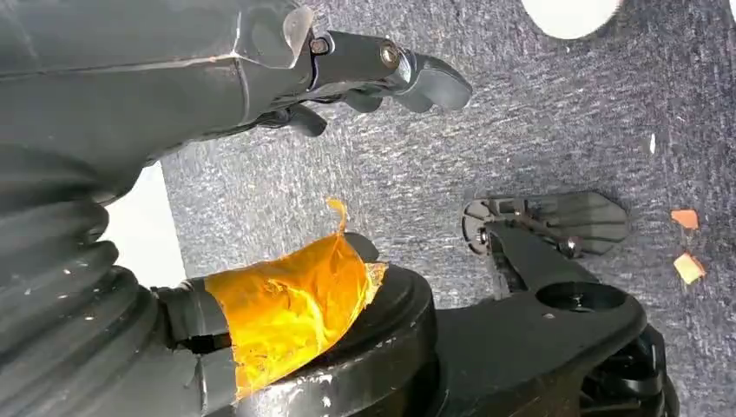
**Question:** What's the camera depth reading for point column 363, row 19? Tell me briefly.
**Answer:** 60.9 centimetres from the camera.

**Question:** Who's farther from the camera here, point column 450, row 117 or point column 453, row 378? Tell me briefly.
**Answer:** Point column 450, row 117 is further.

**Question:** How far from the camera would you say point column 531, row 91 is? Tell me briefly.
**Answer:** Roughly 48.4 centimetres from the viewpoint.

**Question:** Give an estimate of the distance between point column 514, row 326 and point column 647, row 281. Tell me briefly.
**Answer:** Straight line: 36.7 centimetres.

